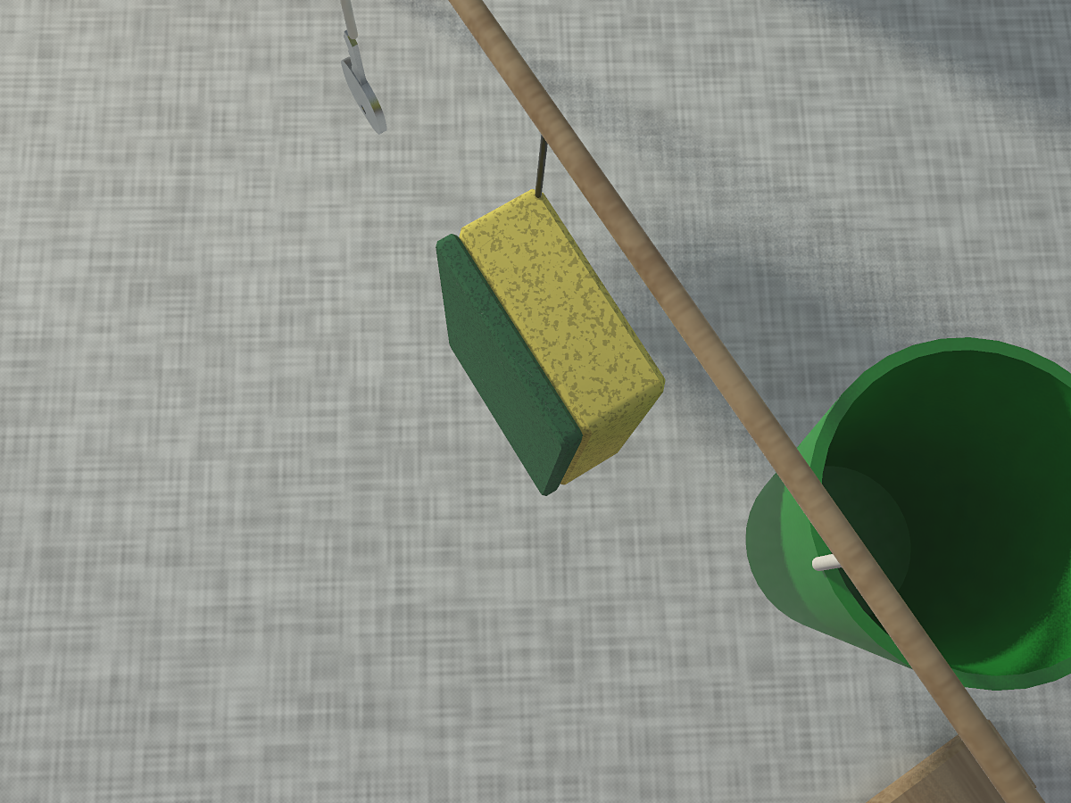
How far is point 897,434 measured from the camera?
0.284m

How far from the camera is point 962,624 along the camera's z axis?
26.3 centimetres

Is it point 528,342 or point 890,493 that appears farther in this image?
point 890,493

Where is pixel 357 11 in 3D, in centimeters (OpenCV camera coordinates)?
(-8.2, -18.0, 46.3)

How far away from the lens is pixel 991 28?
476 mm

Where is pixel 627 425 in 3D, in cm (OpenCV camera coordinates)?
(2.5, 0.6, 26.8)

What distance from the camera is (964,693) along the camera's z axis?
0.188 meters

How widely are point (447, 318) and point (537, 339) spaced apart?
6.8cm

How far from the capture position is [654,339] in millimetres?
435

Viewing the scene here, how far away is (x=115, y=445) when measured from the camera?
41.5cm

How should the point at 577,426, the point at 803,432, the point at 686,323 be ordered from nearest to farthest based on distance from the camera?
1. the point at 686,323
2. the point at 577,426
3. the point at 803,432

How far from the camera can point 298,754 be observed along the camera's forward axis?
0.392 m

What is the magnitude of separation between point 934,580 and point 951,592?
0.013 m

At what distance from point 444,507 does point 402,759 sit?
10.0 centimetres

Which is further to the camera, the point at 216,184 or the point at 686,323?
the point at 216,184

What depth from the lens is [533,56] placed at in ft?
1.517

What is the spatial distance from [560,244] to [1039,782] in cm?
31.4
